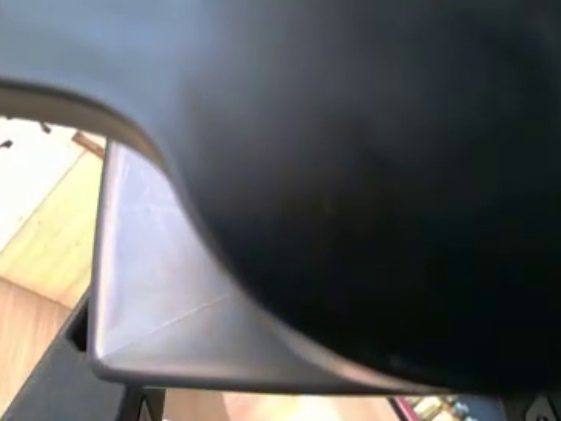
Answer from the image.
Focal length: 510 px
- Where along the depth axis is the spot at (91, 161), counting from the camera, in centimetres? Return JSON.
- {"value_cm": 71.9}
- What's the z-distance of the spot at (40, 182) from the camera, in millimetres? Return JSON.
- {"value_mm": 730}
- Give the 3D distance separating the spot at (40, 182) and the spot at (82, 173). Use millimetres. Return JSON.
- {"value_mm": 65}
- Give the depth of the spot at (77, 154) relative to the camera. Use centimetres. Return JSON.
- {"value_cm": 71.3}
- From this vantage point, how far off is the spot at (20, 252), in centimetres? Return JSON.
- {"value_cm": 75.4}
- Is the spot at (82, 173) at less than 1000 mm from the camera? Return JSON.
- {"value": true}
